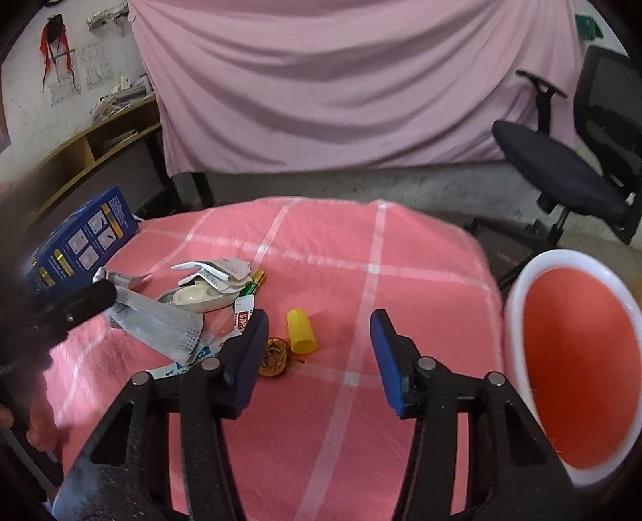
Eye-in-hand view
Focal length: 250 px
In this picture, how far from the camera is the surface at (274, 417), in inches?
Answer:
4.4
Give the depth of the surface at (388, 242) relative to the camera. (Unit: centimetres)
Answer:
21.8
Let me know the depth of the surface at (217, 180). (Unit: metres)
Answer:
1.202
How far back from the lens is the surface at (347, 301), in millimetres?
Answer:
175
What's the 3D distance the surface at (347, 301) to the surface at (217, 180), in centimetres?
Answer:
124.5
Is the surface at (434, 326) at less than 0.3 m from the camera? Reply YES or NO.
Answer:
YES
